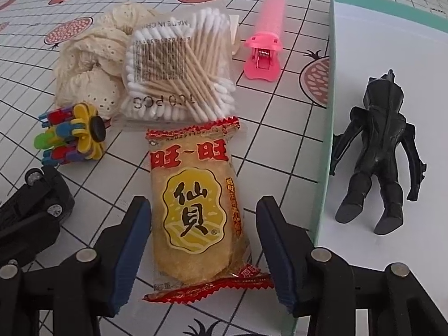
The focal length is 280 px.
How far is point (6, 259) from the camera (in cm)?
9.1
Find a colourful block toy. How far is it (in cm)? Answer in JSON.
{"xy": [72, 137], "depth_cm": 14.9}
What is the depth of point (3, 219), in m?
0.123
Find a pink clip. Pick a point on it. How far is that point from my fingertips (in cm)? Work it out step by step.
Where the fingertips would meet: pixel (204, 206), depth ≈ 12.9 cm
Pink clip: pixel (264, 43), depth ≈ 18.2 cm
Ahead = object depth - fingertip depth = 18.2 - 12.9 = 5.3 cm
Right of the fingertips ≈ 4.3 cm
Down from the fingertips ≈ -9.7 cm
Total distance = √(ahead² + right² + down²) = √(5.3² + 4.3² + (-9.7)²) = 11.9 cm
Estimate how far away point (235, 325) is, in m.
0.101
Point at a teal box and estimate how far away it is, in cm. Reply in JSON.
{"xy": [436, 113], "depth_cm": 15.0}
